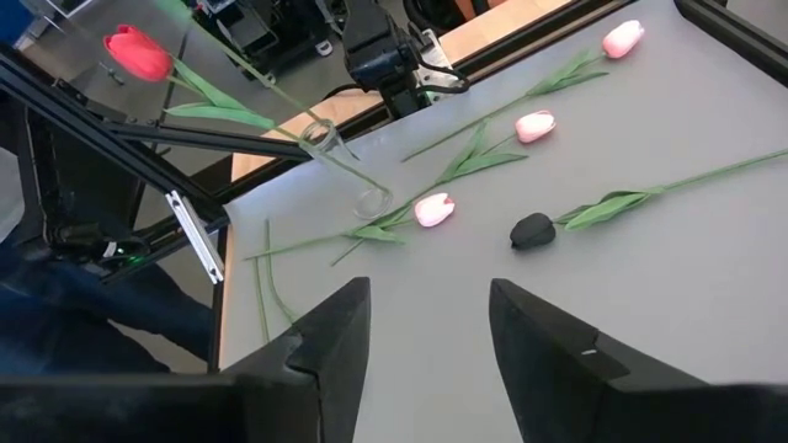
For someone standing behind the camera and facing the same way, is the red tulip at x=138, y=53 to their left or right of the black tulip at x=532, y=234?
left
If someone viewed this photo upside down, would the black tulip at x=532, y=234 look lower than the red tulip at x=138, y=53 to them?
no
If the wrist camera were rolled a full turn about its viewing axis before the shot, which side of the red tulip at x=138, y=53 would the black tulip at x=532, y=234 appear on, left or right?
right
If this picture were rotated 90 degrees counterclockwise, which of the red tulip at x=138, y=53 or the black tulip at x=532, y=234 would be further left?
the red tulip
